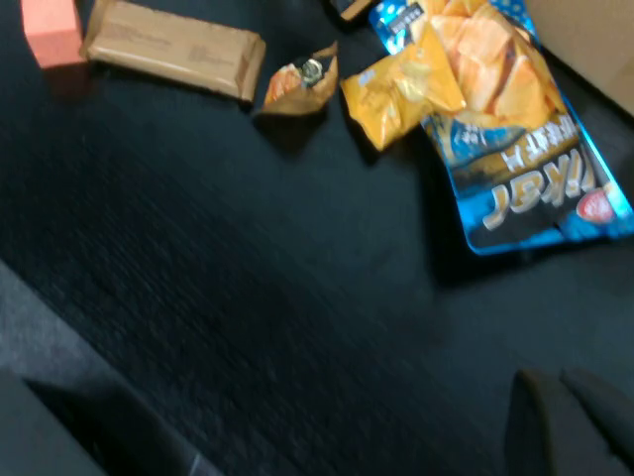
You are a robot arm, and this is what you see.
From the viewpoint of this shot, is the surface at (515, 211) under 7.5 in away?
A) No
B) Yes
A)
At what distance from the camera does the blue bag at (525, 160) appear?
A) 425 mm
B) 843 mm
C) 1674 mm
A)
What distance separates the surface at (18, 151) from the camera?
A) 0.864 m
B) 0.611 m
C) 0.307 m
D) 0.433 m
D)
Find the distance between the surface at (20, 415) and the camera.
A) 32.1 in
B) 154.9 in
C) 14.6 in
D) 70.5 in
C)
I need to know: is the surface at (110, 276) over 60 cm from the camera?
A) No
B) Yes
A)
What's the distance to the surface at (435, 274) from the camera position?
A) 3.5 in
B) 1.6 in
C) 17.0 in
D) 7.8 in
C)
